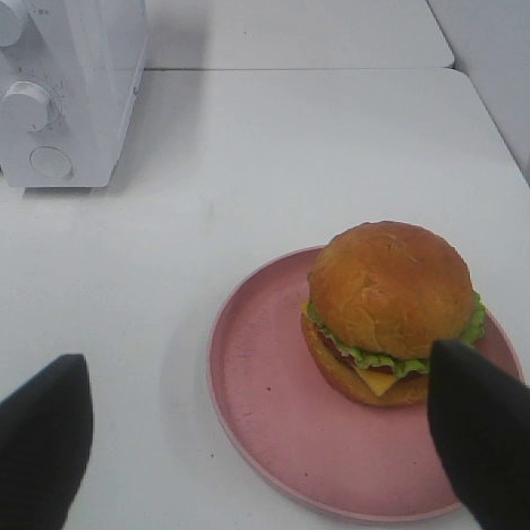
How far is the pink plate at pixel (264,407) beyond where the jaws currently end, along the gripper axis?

Close to 22.2 cm.

